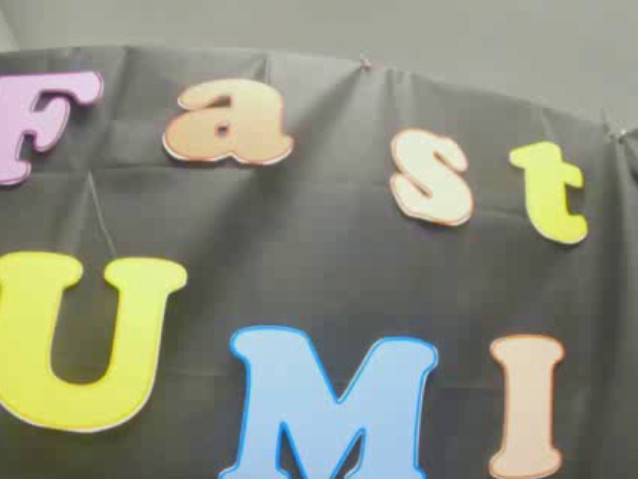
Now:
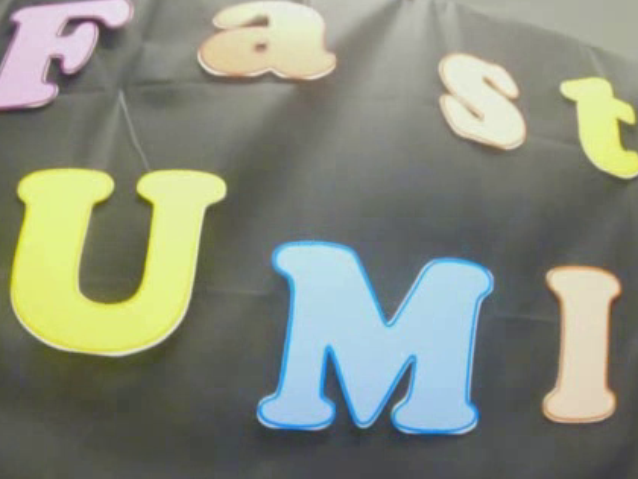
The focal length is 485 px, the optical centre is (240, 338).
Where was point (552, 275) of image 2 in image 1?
[496, 346]
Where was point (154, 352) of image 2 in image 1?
[121, 428]
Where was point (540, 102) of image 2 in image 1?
[488, 174]
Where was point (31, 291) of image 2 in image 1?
[6, 370]
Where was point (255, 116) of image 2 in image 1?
[216, 202]
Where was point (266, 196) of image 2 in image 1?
[224, 282]
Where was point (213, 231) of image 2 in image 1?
[175, 317]
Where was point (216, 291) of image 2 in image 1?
[178, 372]
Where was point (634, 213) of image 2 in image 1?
[579, 277]
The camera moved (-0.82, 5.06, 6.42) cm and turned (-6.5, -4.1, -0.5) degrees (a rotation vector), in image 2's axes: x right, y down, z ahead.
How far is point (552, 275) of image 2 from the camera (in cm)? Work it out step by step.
Same point in image 1: (496, 346)
Lens distortion: too large to triangulate
Estimated depth ≈ 70.9 cm
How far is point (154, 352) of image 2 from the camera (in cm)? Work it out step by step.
Same point in image 1: (121, 428)
Lens distortion: too large to triangulate
Estimated depth ≈ 72.5 cm
